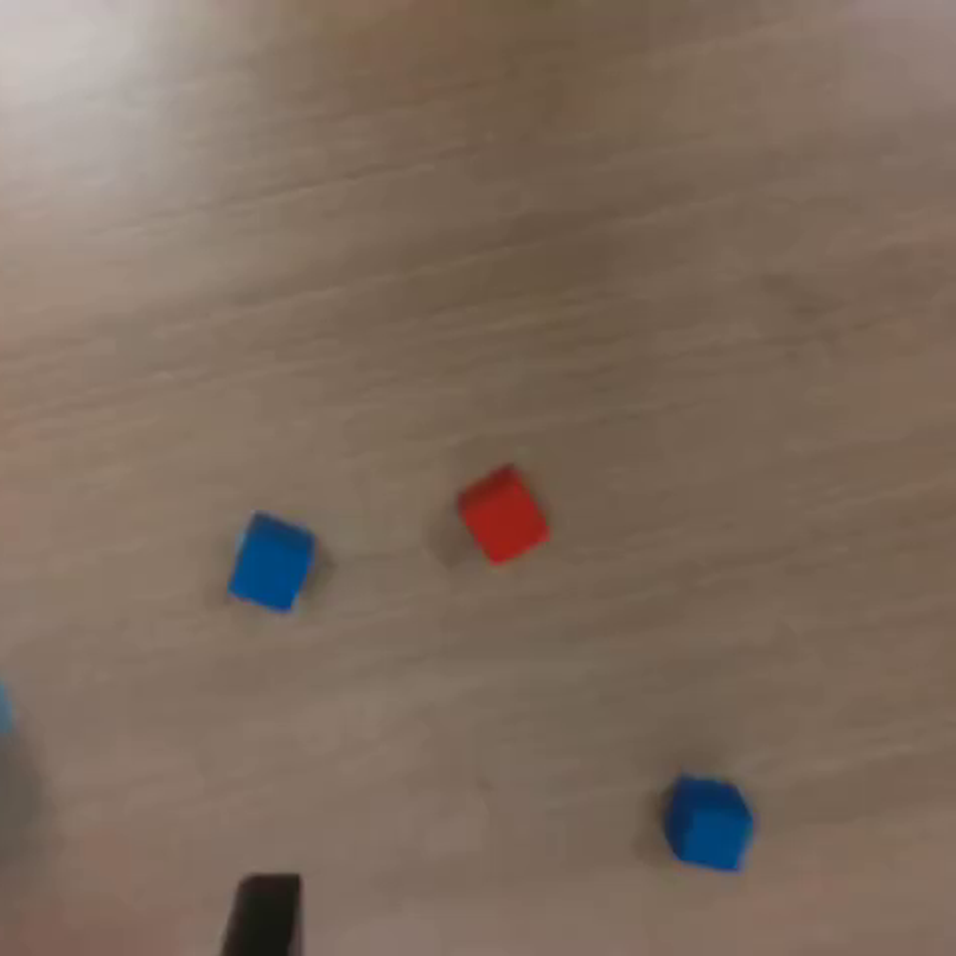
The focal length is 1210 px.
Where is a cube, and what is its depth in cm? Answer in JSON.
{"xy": [275, 552], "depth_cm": 45.0}
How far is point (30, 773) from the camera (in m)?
0.501
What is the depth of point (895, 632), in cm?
49.6
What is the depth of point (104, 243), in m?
0.447
